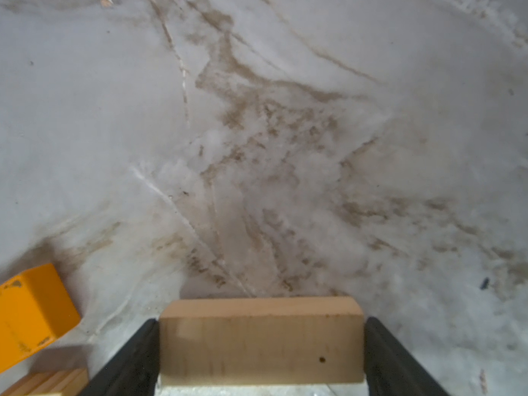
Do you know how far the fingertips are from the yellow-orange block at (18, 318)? My estimate: 9.4 centimetres.
